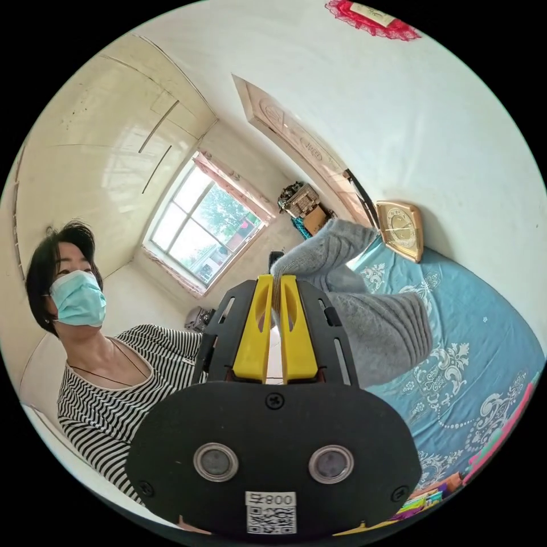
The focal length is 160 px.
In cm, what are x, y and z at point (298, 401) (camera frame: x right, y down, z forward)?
(0.8, 4.2, 4.5)

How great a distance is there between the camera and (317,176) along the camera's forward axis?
2.621 meters

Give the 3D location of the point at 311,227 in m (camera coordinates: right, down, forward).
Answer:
(0.923, -1.346, 4.014)

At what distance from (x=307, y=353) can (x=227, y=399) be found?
0.039 metres

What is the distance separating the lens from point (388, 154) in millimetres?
694

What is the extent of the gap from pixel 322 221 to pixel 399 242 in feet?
9.213

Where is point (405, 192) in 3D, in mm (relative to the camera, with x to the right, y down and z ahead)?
(964, -636, 857)

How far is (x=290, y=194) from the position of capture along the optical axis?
382.0cm

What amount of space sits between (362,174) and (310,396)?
172.2 cm

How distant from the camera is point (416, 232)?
3.169 ft

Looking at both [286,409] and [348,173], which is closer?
[286,409]

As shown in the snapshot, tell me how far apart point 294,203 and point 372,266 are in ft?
8.970

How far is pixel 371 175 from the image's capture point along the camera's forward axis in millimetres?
1073

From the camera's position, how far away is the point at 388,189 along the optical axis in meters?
1.020

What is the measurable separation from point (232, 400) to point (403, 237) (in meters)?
1.725

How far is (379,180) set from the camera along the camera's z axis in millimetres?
1048

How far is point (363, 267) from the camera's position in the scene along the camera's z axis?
1695 millimetres

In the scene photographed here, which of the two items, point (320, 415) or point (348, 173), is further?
point (348, 173)

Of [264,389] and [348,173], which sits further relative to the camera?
[348,173]

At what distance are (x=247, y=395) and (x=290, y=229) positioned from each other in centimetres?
493.8

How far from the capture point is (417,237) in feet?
3.231
